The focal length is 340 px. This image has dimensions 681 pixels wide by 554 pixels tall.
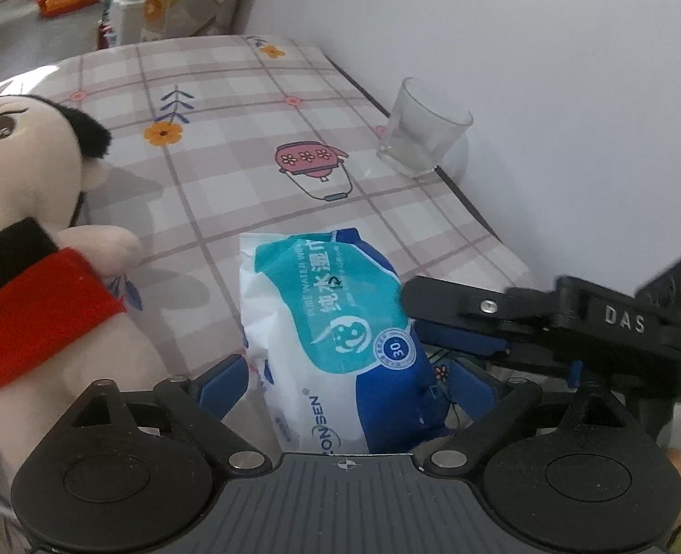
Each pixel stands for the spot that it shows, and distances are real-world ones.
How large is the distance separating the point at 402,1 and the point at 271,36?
18.4 cm

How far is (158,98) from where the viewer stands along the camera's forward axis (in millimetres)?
253

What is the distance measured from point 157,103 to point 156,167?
0.288 ft

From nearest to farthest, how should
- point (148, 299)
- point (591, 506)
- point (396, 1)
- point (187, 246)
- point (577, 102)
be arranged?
point (591, 506) < point (148, 299) < point (187, 246) < point (577, 102) < point (396, 1)

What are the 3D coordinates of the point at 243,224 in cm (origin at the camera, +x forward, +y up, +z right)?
(21.8, 3.4, -6.4)

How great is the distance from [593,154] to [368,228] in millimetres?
221

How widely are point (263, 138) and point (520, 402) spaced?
0.271 metres

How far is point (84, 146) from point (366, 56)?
0.365 metres

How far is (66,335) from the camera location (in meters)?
0.094

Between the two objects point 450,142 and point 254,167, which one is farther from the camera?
point 450,142

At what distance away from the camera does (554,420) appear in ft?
0.250

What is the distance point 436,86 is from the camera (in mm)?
327

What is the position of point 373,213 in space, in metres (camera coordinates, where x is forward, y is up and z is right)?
(0.265, 0.050, 0.026)

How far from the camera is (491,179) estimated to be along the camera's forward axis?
32.3cm

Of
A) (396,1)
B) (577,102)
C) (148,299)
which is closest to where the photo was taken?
(148,299)

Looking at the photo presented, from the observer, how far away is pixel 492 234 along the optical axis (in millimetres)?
303

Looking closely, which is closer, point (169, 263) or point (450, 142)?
point (169, 263)

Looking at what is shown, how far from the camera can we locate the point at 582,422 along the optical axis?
0.065 metres

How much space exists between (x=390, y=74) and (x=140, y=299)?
36.8 centimetres

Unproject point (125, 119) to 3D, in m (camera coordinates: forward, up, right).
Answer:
(0.228, 0.134, -0.184)

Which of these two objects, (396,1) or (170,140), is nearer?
(170,140)

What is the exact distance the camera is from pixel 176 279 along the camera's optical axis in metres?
0.182

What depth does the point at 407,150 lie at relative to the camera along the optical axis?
0.994 ft
